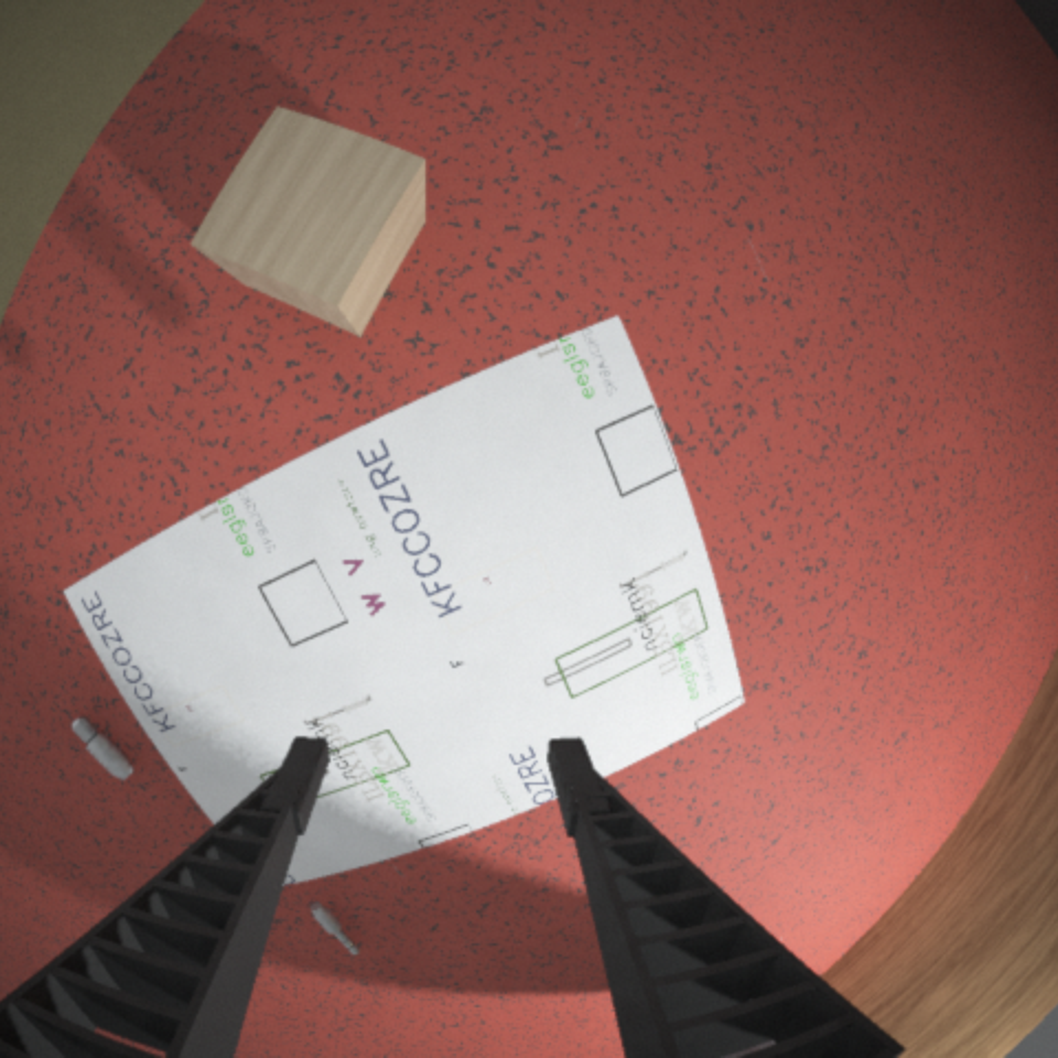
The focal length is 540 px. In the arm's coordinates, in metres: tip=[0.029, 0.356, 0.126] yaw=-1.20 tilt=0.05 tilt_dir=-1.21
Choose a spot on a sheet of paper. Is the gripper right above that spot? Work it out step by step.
Sheet of paper: at (430, 609)
Where the gripper would land: (432, 636)
Gap right in the picture ≈ -0.002 m
Gap up in the picture ≈ 0.012 m
Picture right, in the arm's axes = (cos(yaw), sin(yaw)) = (cos(-1.20), sin(-1.20)) = (0.362, -0.932)
Picture up, in the arm's axes = (-sin(yaw), cos(yaw)) = (0.932, 0.362)
Move = gap right * picture right + gap up * picture up = -0.002 * (0.362, -0.932) + 0.012 * (0.932, 0.362) = (0.010, 0.006) m
New position = tip + move = (0.029, 0.356) + (0.010, 0.006) = (0.039, 0.362) m
Length of the move = sqrt(0.010^2 + 0.006^2) = 0.012 m
Lined up (within 0.02 m)? 0.012 < 0.02, so yes
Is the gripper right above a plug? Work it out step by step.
Plug: at (104, 748)
Where the gripper would land: (432, 636)
Gap right in the picture ≈ -0.178 m
Gap up in the picture ≈ -0.066 m
Picture right, in the arm's axes = (cos(yaw), sin(yaw)) = (cos(-1.20), sin(-1.20)) = (0.362, -0.932)
Picture up, in the arm's axes = (-sin(yaw), cos(yaw)) = (0.932, 0.362)
Move = gap right * picture right + gap up * picture up = -0.178 * (0.362, -0.932) + (-0.066) * (0.932, 0.362) = (-0.126, 0.142) m
New position = tip + move = (0.029, 0.356) + (-0.126, 0.142) = (-0.097, 0.498) m
Length of the move = sqrt((-0.126)^2 + 0.142^2) = 0.190 m
Lined up (within 0.02 m)? 0.190 >= 0.02, so no
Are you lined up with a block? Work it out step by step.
Block: at (318, 217)
Where the gripper would land: (432, 636)
Gap right in the picture ≈ -0.036 m
Gap up in the picture ≈ 0.160 m
Picture right, in the arm's axes = (cos(yaw), sin(yaw)) = (cos(-1.20), sin(-1.20)) = (0.362, -0.932)
Picture up, in the arm's axes = (-sin(yaw), cos(yaw)) = (0.932, 0.362)
Move = gap right * picture right + gap up * picture up = -0.036 * (0.362, -0.932) + 0.160 * (0.932, 0.362) = (0.136, 0.091) m
New position = tip + move = (0.029, 0.356) + (0.136, 0.091) = (0.165, 0.447) m
Length of the move = sqrt(0.136^2 + 0.091^2) = 0.164 m
Lined up (within 0.02 m)? 0.164 >= 0.02, so no
